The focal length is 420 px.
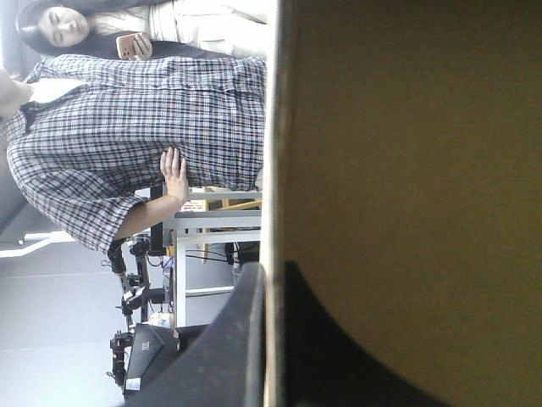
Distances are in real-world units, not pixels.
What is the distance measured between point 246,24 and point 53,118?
112.4 cm

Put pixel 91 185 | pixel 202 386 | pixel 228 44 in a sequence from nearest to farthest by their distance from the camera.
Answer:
1. pixel 202 386
2. pixel 91 185
3. pixel 228 44

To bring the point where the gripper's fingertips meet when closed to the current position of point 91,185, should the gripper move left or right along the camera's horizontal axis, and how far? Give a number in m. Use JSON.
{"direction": "left", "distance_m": 0.377}

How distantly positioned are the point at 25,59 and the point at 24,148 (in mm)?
2443

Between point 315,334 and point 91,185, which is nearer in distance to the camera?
point 315,334

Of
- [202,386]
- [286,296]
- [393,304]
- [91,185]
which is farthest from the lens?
[91,185]

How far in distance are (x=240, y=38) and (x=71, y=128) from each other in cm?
110.4

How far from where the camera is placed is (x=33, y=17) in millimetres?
1597

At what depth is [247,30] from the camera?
1.825 m

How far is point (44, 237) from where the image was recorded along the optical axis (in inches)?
70.93

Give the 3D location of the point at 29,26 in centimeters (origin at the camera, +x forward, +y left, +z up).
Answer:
(160.0, 90.1, 59.0)

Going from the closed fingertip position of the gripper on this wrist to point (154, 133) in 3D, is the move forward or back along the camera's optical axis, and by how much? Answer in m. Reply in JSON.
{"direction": "forward", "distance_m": 0.817}

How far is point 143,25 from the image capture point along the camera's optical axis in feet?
5.831

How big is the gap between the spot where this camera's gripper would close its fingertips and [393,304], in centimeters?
5.2

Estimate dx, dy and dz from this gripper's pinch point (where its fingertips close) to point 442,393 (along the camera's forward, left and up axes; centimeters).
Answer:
(3.0, -6.0, -4.3)

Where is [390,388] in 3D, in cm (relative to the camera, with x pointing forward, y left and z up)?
(6.2, -1.8, -3.0)

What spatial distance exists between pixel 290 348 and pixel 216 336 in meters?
0.015

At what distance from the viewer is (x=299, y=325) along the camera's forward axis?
0.272 feet

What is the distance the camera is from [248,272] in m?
0.107

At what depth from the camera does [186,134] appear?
953 millimetres

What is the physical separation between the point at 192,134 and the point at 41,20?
1067mm

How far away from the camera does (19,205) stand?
9.354 ft

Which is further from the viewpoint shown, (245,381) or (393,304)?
(393,304)

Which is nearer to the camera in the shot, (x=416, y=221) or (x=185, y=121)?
(x=416, y=221)

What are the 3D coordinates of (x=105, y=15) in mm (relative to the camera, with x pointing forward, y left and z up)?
(1740, 667, 687)

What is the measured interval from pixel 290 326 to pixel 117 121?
3.002 ft

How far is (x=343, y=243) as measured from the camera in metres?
0.147
